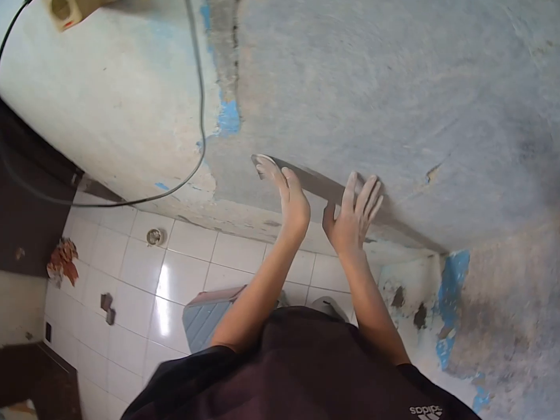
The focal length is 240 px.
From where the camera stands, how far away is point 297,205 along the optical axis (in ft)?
1.373

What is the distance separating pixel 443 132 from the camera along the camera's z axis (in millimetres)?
265

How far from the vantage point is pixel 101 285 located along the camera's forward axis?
1251 millimetres

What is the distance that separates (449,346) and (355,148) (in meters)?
0.825

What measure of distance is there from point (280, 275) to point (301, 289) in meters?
1.043

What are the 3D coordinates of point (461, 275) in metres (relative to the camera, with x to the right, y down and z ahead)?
(0.682, 0.245, 0.709)

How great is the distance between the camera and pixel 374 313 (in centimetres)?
40.4

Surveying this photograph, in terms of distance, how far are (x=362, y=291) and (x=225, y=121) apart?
0.391 m

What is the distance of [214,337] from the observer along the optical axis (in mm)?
354

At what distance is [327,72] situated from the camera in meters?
0.239

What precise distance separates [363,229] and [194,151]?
1.282ft

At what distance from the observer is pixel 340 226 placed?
471 millimetres

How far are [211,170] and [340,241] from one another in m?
0.341

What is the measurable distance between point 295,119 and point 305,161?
4.57 inches

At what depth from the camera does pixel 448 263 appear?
0.801 metres

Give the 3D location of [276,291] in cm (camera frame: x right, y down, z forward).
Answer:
(-0.7, 13.9, 39.9)

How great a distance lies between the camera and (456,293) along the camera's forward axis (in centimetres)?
70.6

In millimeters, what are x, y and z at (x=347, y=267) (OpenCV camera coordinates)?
(134, 115, 464)
